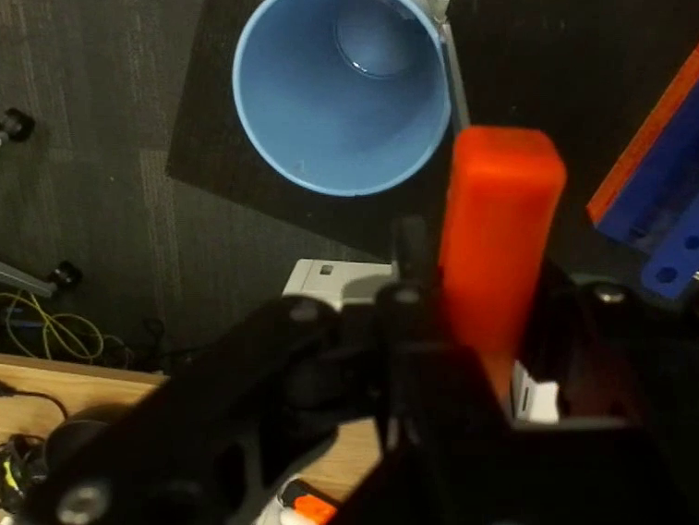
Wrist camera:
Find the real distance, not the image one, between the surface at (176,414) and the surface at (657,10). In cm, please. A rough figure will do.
33

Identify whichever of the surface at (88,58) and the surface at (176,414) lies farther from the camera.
surface at (88,58)

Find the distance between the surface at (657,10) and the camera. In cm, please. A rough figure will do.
33

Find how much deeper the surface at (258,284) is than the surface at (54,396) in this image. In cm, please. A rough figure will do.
59

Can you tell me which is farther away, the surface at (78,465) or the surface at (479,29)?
surface at (479,29)

